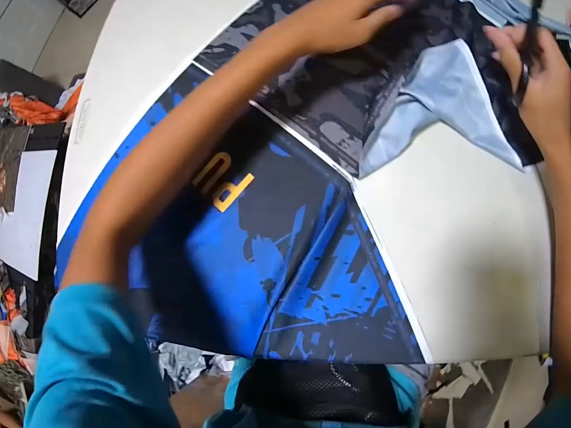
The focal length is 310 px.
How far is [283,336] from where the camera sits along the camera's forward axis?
0.956ft

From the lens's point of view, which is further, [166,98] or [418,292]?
[166,98]

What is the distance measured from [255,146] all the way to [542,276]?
13.78 inches

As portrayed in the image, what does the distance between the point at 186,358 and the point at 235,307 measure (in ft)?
2.779

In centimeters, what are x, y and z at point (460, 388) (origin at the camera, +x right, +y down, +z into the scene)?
(64.6, 62.8, 86.8)

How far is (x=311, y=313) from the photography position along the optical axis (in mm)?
289

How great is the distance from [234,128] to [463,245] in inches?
10.71

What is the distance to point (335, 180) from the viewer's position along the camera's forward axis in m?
0.306

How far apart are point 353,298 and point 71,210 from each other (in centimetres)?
38.9

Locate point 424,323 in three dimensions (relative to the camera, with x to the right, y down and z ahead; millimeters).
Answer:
(136, 105, 267)

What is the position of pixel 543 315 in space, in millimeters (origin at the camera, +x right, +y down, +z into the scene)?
(286, 103, 238)

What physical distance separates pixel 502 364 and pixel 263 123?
1165mm

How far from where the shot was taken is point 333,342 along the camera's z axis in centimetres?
28.2

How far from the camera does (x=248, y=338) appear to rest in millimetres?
292

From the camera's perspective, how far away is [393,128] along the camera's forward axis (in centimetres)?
29.5

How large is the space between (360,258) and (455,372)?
37.13 inches

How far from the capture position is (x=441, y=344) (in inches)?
10.18

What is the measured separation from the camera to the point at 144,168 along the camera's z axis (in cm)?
23.3

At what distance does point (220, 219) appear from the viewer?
0.323 meters
